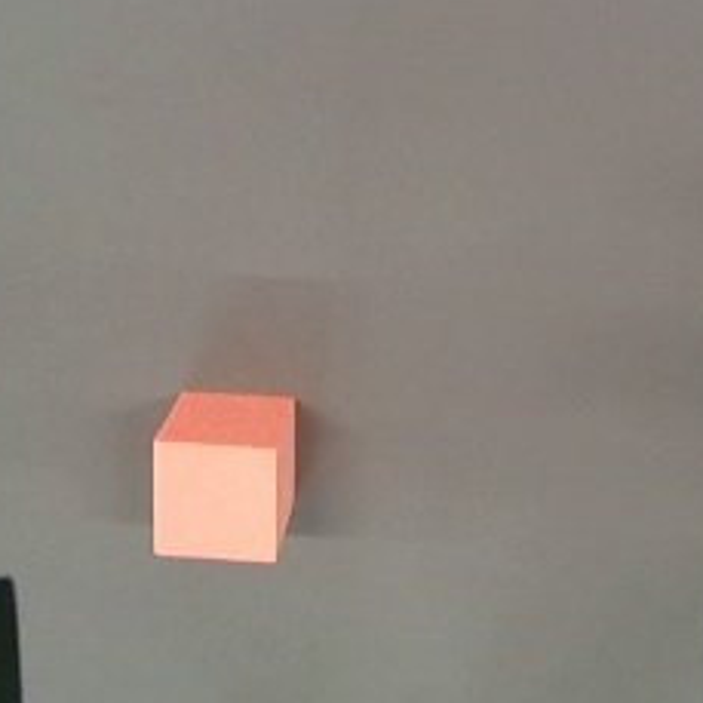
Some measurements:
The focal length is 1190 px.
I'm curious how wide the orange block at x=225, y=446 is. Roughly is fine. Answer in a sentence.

The real width of the orange block at x=225, y=446 is roughly 67 mm.

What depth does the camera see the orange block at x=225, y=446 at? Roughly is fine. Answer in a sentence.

As far as I can tell, the orange block at x=225, y=446 is 577 mm from the camera.

